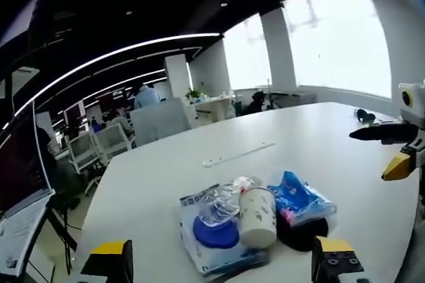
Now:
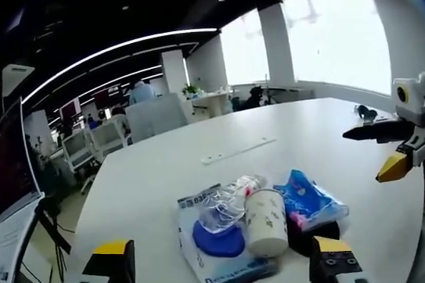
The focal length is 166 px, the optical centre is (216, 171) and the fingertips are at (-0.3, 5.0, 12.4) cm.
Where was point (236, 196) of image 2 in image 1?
[232, 195]
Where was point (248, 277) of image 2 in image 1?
[240, 265]
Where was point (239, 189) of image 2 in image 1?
[235, 188]
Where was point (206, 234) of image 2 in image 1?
[204, 228]
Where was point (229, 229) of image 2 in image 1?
[225, 224]
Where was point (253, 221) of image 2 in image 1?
[245, 215]
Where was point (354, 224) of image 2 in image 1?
[342, 221]
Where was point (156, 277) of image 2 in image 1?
[158, 266]
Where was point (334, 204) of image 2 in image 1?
[321, 201]
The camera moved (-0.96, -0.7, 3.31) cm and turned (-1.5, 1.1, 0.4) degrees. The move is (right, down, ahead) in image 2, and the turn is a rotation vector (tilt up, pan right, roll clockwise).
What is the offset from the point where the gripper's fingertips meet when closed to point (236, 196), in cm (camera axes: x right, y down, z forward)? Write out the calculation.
In image 1: (232, 195)
Lens distortion: small
Corrected for the turn = (232, 195) rotated by (1.5, -1.1, -0.4) degrees = (229, 190)
Shift in x = 229 − 236 = -7 px, too small to triangulate
Estimated depth ≈ 26.9 cm
Right of the camera ≈ 3.2 cm
Down from the camera ≈ 4.2 cm
Offset = (right, down, depth) − fingertips = (3.2, 4.2, 26.9) − (-0.3, 5.0, 12.4) = (3.5, -0.8, 14.5) cm
Between the fingers? no
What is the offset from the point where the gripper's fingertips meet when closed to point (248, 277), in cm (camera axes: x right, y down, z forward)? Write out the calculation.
In image 1: (240, 265)
Lens distortion: too large to triangulate
Estimated depth ≈ 18.0 cm
Right of the camera ≈ 4.1 cm
Down from the camera ≈ 13.6 cm
Offset = (right, down, depth) − fingertips = (4.1, 13.6, 18.0) − (-0.3, 5.0, 12.4) = (4.4, 8.6, 5.6) cm
Between the fingers? no
